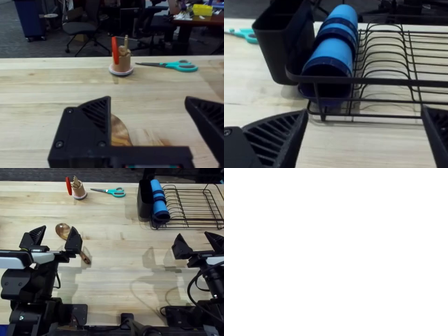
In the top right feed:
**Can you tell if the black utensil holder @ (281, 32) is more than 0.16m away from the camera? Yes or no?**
Yes.

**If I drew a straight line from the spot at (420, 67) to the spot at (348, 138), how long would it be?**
0.22m.

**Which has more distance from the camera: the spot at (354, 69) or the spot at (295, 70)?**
The spot at (354, 69).

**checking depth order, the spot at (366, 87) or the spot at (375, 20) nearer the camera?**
The spot at (366, 87).

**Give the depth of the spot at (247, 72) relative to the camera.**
0.50m.

